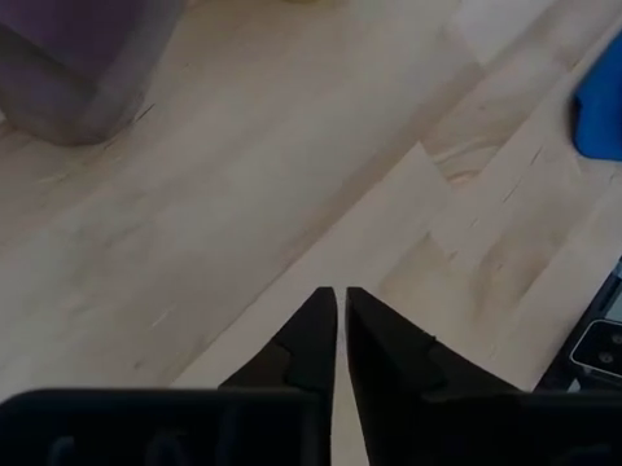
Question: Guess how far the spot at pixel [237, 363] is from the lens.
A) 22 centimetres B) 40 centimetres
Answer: A)

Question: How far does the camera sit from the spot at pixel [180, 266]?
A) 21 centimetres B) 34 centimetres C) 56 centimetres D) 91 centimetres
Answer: A)

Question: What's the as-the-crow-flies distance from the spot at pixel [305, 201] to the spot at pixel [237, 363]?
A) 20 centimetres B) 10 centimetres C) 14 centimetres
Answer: B)

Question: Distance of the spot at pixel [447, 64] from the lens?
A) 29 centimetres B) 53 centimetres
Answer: A)

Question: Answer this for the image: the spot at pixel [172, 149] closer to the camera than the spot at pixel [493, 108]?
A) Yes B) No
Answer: A)

